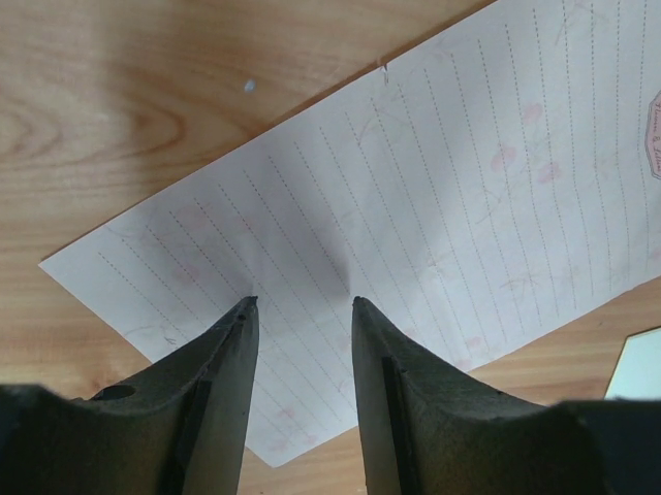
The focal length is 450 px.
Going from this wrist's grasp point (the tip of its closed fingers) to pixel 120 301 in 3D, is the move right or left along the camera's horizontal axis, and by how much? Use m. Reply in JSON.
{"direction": "left", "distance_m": 0.056}

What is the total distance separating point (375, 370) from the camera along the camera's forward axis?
0.10 metres

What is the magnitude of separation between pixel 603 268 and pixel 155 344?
0.18m

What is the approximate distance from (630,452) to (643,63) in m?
0.15

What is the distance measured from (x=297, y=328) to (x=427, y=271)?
0.05 m

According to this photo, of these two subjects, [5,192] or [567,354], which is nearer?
[5,192]

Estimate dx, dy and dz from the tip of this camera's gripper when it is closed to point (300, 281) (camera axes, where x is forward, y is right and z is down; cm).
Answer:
(0.2, -0.1, -0.8)

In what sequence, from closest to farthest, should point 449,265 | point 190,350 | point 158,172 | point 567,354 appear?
1. point 190,350
2. point 158,172
3. point 449,265
4. point 567,354

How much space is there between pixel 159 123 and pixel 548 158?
0.12m

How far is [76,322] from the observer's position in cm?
13.5

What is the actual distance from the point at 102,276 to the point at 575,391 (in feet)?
0.77

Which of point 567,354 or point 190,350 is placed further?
point 567,354

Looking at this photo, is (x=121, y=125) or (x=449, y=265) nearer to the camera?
(x=121, y=125)

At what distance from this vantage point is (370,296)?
0.16 m

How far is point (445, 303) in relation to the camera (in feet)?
0.58

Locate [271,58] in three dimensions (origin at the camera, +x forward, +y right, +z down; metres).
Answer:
(0.111, -0.015, -0.047)

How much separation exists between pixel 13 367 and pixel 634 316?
0.848 ft

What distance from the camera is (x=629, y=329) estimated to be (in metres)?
0.22

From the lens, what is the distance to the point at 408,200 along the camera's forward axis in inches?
5.73

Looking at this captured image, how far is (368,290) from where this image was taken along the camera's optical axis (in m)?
0.16

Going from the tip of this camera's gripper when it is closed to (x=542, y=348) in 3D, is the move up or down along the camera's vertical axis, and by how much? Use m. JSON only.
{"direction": "down", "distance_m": 0.028}

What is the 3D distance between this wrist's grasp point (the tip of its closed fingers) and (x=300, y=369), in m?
0.04

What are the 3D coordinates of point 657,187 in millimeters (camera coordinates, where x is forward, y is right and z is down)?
(174, 123, -23)

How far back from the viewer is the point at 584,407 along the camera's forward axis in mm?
34

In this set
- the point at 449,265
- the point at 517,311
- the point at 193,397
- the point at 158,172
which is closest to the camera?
the point at 193,397

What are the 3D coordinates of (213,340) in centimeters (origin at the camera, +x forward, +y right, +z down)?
(10.0, -2.7, 2.1)

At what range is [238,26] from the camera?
105mm
